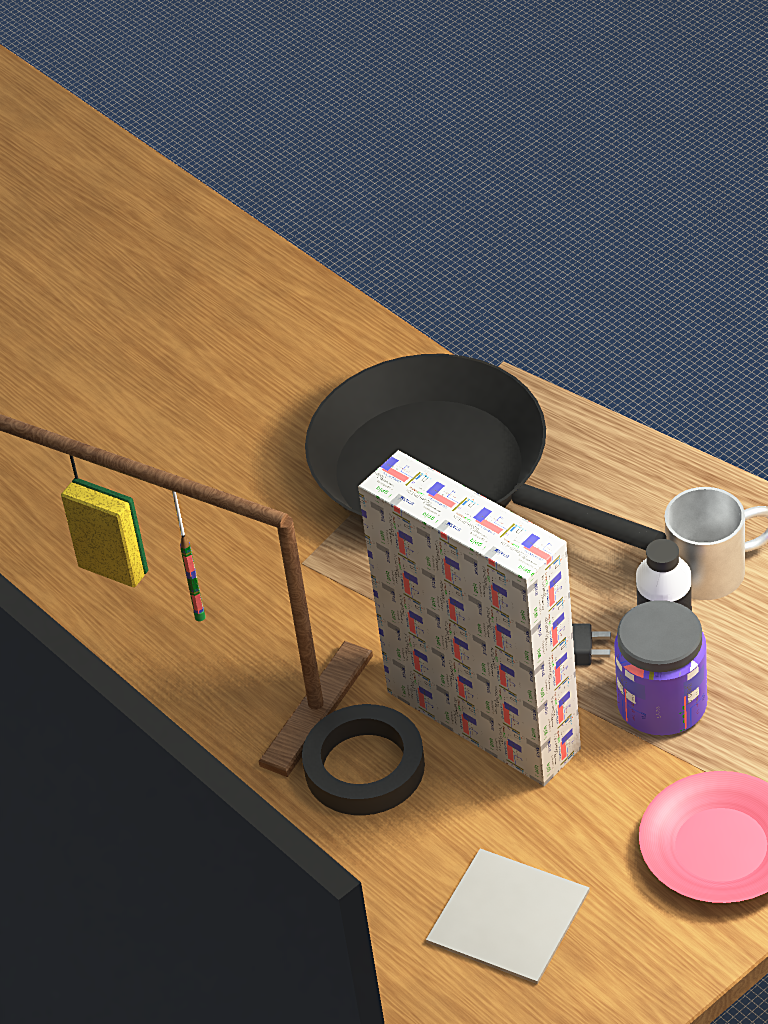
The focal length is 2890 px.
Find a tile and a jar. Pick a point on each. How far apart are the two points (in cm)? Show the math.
Tile: at (508, 915), depth ≈ 251.1 cm
Jar: at (661, 668), depth ≈ 256.6 cm
Difference in the image plane ≈ 25.2 cm
Depth difference = 256.6 - 251.1 = 5.5 cm
Straight-line distance = √(difference in the image plane² + depth difference²) = √(25.2² + 5.5²) = 25.8 cm
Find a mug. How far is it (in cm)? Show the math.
Location: (712, 538)
Edges: (716, 488), (716, 598)
Size in the image = 598 - 488 = 110 px
True size ≈ 10.4 cm
Depth = focal length · true size / size in the image = 2890 · 10.4 / 110 = 273.2 cm
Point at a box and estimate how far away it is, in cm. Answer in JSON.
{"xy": [473, 615], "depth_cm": 250.5}
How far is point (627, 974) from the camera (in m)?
2.463
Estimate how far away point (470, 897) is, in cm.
252.8
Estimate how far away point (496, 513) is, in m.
2.463
